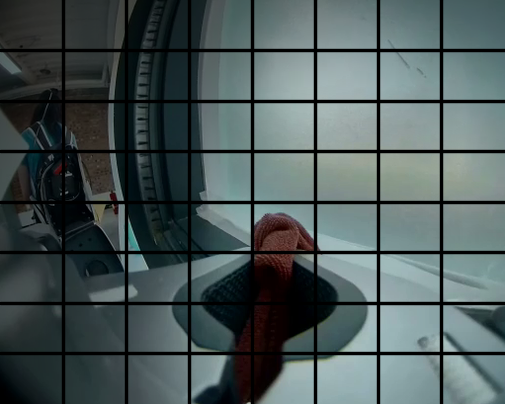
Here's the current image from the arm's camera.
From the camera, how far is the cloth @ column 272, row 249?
Close to 3.5 inches.

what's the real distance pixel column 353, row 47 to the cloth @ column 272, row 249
Roughly 5.4 inches in a straight line.

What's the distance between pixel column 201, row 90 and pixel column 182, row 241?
About 7.9 inches.

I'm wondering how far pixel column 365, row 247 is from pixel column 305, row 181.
About 2.6 inches.

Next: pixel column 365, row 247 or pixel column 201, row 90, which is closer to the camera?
Pixel column 365, row 247 is closer to the camera.

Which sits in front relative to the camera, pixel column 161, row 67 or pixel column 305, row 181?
Pixel column 305, row 181.

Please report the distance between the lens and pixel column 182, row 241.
Somewhere near 7.0 inches.

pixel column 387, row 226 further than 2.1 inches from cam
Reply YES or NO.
YES

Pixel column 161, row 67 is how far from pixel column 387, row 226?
Estimated: 11.1 inches.

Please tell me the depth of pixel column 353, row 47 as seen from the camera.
About 1.9 inches.

